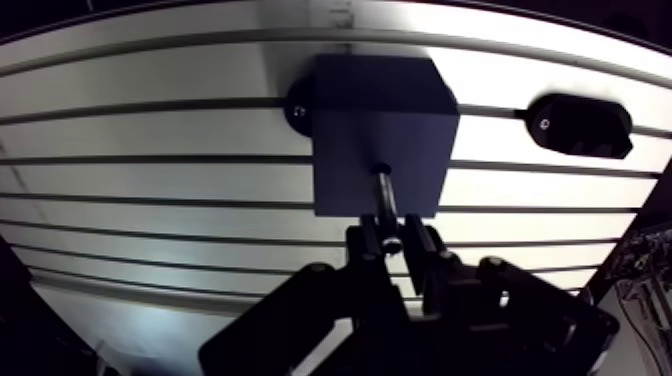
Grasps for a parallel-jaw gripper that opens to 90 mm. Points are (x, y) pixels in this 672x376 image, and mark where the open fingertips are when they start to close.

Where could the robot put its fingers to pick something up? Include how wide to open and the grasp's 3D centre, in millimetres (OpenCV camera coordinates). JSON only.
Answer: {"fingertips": [[600, 159], [617, 82]], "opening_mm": 75, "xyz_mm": [227, -54, 236]}

